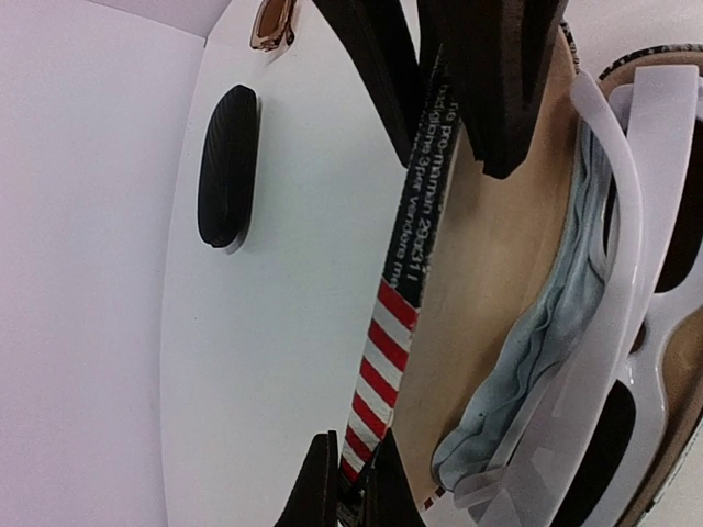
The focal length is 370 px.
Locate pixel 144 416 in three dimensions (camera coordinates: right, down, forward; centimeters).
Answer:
(-32.3, 26.2, 51.8)

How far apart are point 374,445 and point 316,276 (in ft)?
0.51

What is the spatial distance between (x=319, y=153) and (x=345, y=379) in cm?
14.4

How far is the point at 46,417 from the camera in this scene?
41.7 centimetres

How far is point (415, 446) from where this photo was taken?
0.329 feet

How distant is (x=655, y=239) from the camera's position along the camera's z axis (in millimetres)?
67

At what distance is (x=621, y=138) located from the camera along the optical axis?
0.08 m

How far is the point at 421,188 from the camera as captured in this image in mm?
70

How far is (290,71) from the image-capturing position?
0.30m

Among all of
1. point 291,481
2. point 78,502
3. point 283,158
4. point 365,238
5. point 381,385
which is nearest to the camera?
point 381,385

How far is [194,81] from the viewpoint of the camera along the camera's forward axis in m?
0.69

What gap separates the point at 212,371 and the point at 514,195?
1.077ft

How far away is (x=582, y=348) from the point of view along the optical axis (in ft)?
0.25

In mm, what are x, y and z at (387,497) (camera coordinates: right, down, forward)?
(9, 48, 64)

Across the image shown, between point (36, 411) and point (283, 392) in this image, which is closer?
point (283, 392)

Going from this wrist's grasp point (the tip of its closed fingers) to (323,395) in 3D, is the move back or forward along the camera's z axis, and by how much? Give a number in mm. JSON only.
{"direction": "forward", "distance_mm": 109}

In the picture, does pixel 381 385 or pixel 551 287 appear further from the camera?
pixel 551 287

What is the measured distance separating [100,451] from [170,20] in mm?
859

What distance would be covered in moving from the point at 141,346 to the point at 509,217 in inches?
23.74

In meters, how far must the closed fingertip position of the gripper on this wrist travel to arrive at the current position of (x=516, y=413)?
0.05

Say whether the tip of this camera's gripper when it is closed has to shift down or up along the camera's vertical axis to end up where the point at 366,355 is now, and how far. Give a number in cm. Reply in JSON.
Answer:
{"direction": "up", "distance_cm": 3.2}

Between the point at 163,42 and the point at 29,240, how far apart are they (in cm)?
48.8

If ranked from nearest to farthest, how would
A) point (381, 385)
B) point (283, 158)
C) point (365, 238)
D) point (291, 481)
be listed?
point (381, 385), point (365, 238), point (291, 481), point (283, 158)

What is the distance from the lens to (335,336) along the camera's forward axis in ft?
0.66

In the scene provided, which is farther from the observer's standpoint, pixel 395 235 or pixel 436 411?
pixel 436 411

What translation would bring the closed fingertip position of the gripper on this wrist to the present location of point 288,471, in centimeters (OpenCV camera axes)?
(-3.5, 9.0, 12.7)

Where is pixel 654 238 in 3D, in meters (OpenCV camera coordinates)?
(0.074, -0.004, 0.067)
